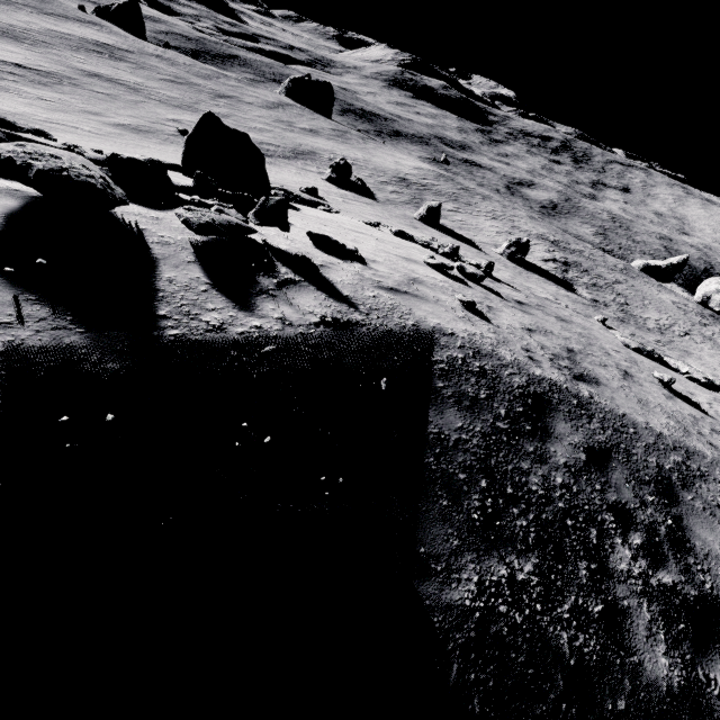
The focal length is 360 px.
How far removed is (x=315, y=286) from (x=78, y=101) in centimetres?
4597

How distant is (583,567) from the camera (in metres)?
3.74

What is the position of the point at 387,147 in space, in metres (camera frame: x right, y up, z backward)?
(5.40, 41.53, -70.50)

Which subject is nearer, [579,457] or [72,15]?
[579,457]

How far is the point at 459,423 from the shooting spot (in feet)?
14.9

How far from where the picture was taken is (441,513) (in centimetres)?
359

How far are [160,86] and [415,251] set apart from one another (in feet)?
200

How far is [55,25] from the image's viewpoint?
6116cm

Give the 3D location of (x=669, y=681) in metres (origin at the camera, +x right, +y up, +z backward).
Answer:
(2.72, -2.82, -3.16)

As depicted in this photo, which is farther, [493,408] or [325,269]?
[325,269]

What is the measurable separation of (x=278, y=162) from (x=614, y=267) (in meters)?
45.6

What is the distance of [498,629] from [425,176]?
6241cm

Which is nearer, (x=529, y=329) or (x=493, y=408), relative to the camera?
(x=493, y=408)

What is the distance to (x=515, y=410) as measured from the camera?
5.16 meters

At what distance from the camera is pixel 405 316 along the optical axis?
18.5 ft

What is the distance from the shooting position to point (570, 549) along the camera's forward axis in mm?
3861

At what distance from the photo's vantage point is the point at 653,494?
5.07 metres

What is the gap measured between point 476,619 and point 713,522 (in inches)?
175

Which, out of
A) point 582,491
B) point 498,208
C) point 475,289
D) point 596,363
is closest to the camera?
point 582,491

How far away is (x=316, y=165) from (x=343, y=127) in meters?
37.4

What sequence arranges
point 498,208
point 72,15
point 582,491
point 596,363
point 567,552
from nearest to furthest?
point 567,552 → point 582,491 → point 596,363 → point 498,208 → point 72,15

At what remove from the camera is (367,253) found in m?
8.91

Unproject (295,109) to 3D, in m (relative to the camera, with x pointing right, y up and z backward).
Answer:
(-12.66, 48.98, -70.44)
